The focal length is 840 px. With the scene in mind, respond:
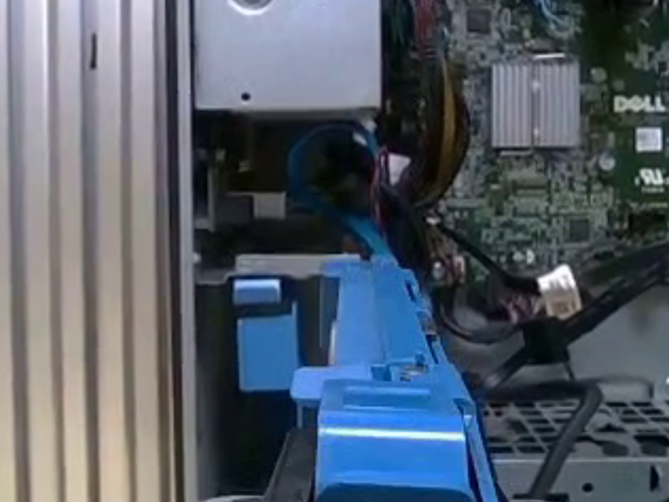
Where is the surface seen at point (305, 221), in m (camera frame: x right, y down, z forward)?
(-0.012, -0.013, 0.353)

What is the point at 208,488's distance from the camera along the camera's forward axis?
34.7 centimetres

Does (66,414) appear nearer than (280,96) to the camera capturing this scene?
No

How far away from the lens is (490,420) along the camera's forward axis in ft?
1.359

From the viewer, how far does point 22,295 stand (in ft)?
1.484

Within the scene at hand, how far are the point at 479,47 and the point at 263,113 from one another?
170 millimetres

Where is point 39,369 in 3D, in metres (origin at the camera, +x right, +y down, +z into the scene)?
(-0.161, 0.064, 0.455)

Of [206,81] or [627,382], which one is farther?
[627,382]

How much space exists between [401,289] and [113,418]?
29.4cm

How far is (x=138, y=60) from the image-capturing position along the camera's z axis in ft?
1.444

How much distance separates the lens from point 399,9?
36.9 cm

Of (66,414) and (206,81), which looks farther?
(66,414)

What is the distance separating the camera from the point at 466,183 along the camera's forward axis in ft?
1.399

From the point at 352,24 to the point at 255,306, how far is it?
0.336 feet

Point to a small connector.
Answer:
(557,291)

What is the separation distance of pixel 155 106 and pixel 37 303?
4.91 inches

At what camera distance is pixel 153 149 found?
445 mm

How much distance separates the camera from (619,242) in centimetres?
43.2

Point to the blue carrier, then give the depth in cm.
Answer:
[405,500], 10.8 cm
